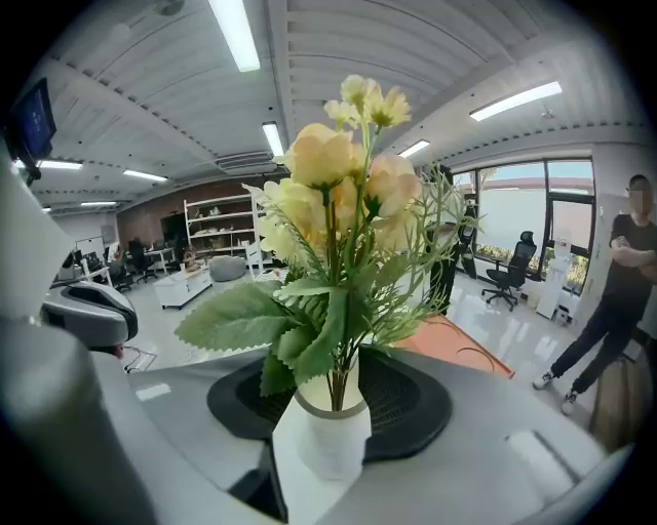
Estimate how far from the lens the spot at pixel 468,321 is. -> Approximately 1.42 meters.
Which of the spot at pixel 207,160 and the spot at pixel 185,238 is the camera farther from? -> The spot at pixel 185,238 is deeper.
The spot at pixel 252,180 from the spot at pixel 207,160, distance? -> It comes to 1.25 meters.
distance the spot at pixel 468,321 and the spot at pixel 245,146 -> Somewhere around 4.79 meters.
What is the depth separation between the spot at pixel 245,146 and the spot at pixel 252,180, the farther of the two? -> Around 1.06 meters deeper.
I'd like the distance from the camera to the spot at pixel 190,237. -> The depth is 3.21 meters.
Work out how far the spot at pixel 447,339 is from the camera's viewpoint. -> It's about 0.27 meters away.
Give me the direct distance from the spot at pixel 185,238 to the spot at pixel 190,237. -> Somewhere around 0.15 meters.
